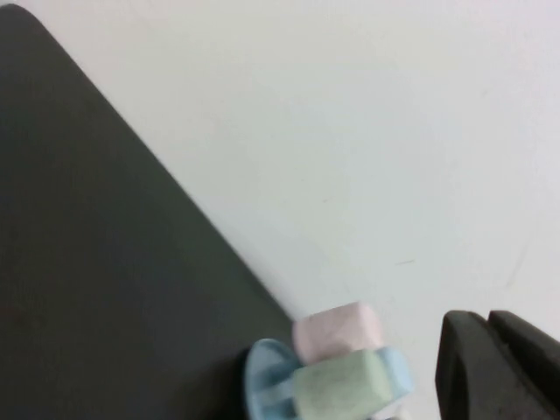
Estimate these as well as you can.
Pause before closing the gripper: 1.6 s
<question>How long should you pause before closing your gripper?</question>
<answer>1.6 s</answer>
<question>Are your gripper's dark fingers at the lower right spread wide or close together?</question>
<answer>Close together</answer>
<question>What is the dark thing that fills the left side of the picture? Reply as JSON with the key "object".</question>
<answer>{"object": "large dark flat surface"}</answer>
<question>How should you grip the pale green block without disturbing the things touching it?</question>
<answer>Gently, by its exposed sides</answer>
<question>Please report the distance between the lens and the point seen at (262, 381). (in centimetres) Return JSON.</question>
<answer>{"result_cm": 61.1}</answer>
